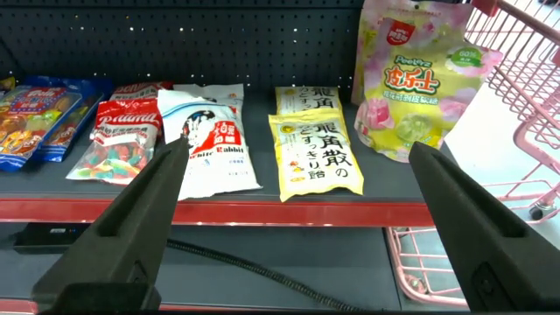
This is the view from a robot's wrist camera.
> Tell me if the surface at x=42, y=34 is nearer to the camera than 20 cm. Answer yes or no.
no
> What is the distance between the surface at x=439, y=59 and the surface at x=340, y=151, measured point to point?
16.2 cm
> Along the viewing direction, how far away is the surface at x=340, y=151?
39.9 cm
> How far is the surface at x=329, y=115 beyond the surface at x=387, y=89 as seen from the camera?
8.0 cm
> Okay, how far behind the surface at x=439, y=59 does the surface at x=272, y=143 sit?
9.1 cm
> i need the depth for the surface at x=52, y=283
6.5 cm
> Distance, the surface at x=272, y=143 to the surface at x=42, y=34?
43.0 cm
> What is the Euclidean distance between the surface at x=52, y=283 and the surface at x=329, y=115?
42.9 cm
